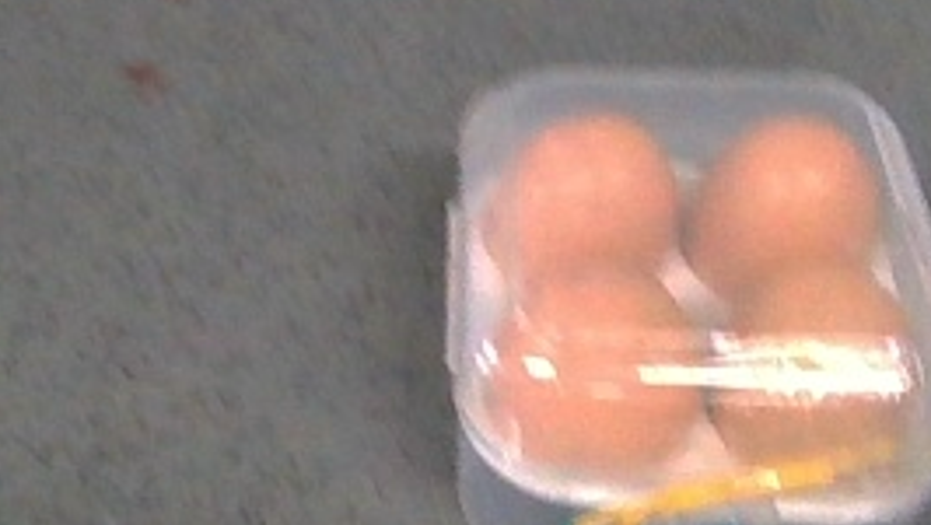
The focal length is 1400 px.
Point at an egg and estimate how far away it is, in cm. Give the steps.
Location: (789, 201)
Endpoints: (690, 229), (874, 172)
Apparent size = sqrt((874 - 690)^2 + (229 - 172)^2) = 193 px
Actual size ≈ 4.0 cm
Depth = focal length * actual size / apparent size = 1400 * 4.0 / 193 = 29.0 cm
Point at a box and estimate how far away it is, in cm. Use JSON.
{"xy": [708, 334], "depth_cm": 27.3}
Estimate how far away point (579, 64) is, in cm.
42.6
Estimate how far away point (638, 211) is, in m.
0.293
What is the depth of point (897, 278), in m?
0.274
